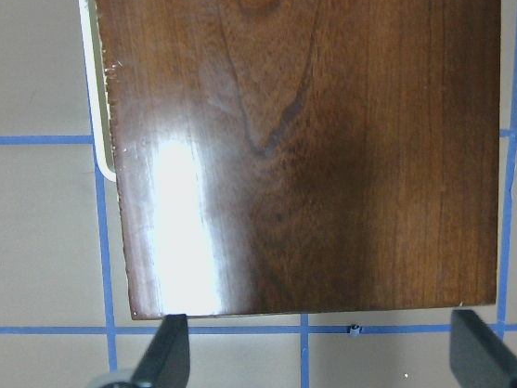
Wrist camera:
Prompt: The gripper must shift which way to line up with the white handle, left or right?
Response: Left

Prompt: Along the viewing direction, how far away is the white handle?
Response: 480mm

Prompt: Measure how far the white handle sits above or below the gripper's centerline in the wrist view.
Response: Up by 82mm

